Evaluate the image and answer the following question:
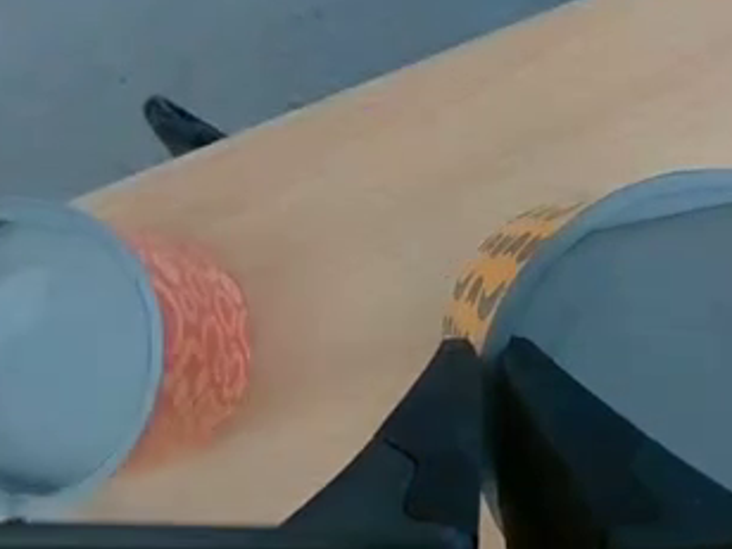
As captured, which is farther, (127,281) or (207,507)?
(207,507)

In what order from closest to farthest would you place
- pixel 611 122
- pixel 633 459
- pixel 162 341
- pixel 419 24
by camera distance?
pixel 633 459, pixel 162 341, pixel 611 122, pixel 419 24

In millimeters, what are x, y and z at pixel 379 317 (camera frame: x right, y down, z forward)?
(4, 11, 205)

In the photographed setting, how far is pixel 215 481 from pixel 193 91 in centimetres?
118.1

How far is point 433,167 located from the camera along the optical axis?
20.5 centimetres

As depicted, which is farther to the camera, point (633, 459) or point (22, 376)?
point (22, 376)

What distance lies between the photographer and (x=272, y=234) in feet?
0.695

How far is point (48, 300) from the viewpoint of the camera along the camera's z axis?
162 millimetres

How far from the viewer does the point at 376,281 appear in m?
0.206

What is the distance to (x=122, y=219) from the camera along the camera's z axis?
0.220m

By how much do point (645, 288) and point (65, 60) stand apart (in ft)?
4.638

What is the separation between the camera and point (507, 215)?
200mm

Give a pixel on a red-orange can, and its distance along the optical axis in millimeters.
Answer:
(24,362), 162 millimeters

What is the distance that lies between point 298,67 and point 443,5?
259 millimetres

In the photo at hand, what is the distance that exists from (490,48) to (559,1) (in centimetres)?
109.2

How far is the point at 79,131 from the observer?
134.4cm

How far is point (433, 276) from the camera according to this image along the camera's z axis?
203mm

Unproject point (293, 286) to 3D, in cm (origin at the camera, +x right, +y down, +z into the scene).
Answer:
(-1.9, 0.3, 21.0)

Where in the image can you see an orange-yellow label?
(505,269)
